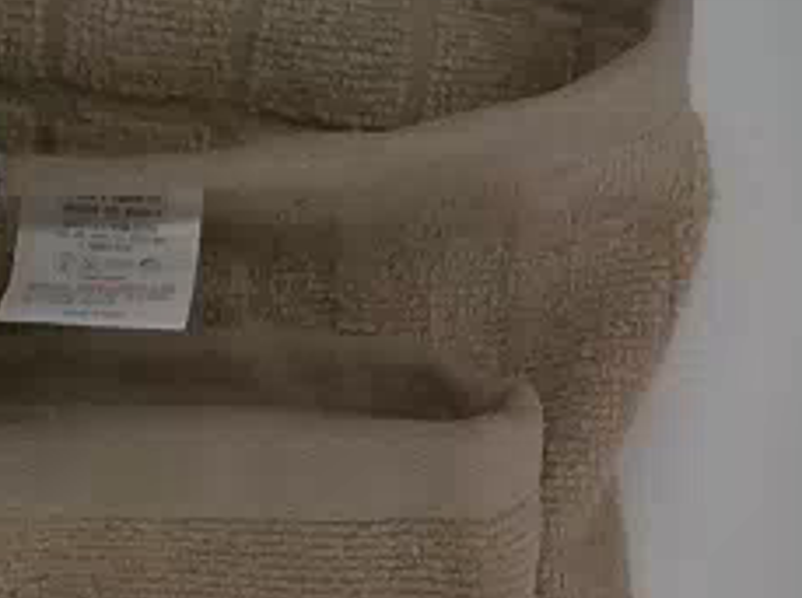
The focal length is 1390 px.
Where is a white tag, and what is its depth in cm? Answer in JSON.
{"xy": [106, 257], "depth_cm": 22.4}
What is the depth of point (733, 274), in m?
0.307
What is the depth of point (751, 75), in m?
0.300
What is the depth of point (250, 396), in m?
0.236
